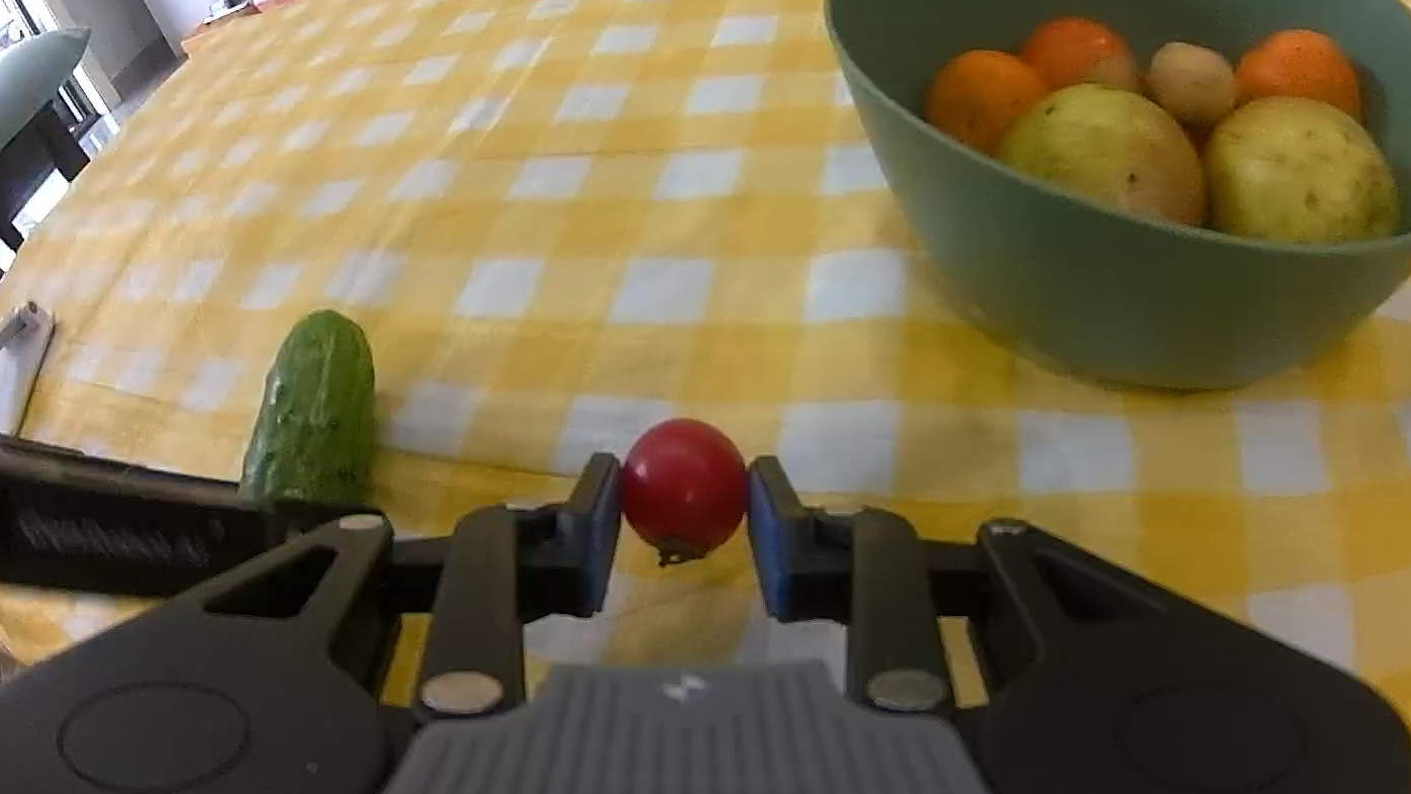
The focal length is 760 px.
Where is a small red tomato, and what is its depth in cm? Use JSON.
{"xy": [682, 482], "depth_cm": 13.2}
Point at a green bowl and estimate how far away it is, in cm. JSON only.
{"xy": [1137, 300], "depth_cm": 13.2}
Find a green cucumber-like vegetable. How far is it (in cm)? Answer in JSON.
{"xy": [311, 446], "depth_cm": 19.1}
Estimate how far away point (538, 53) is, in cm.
38.5
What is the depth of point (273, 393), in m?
0.202
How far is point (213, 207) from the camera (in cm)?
37.0
